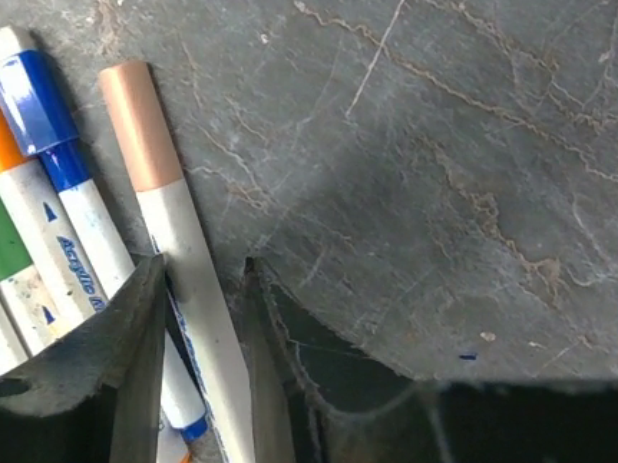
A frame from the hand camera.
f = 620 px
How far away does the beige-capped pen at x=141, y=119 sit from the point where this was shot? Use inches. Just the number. 5.6
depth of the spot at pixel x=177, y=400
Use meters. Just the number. 0.157
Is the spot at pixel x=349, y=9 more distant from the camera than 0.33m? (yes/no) No.
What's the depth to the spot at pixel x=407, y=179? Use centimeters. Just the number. 15.9
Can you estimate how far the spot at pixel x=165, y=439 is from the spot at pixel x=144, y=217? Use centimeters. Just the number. 5.8
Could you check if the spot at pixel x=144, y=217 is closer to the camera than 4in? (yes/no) No.
